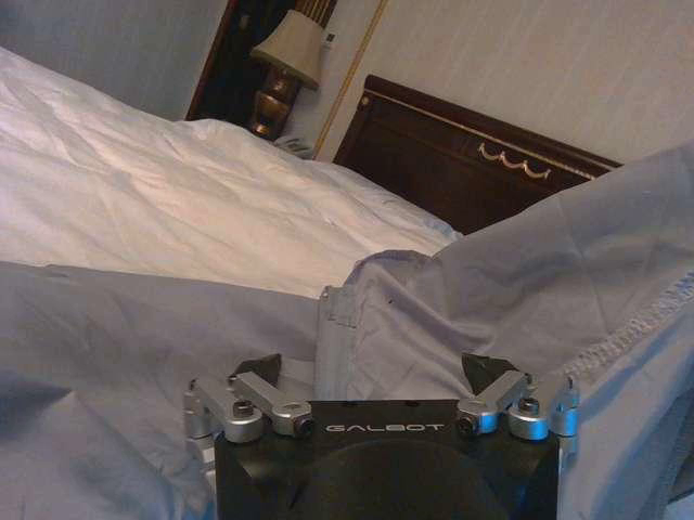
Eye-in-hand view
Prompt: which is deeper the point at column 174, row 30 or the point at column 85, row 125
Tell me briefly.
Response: Looks like the point at column 174, row 30.

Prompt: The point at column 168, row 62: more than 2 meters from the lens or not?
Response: yep

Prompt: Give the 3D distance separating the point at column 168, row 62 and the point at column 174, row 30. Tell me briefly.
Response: My estimate is 0.23 meters.

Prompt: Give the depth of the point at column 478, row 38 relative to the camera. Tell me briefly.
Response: 2.08 meters from the camera.

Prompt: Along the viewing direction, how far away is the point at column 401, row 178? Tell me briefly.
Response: 2.23 meters.

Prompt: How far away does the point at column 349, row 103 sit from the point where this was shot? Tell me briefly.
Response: Somewhere near 2.53 meters.

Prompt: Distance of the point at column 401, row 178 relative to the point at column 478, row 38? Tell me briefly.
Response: Around 0.77 meters.

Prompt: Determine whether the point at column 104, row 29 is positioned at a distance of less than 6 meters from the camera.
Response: yep

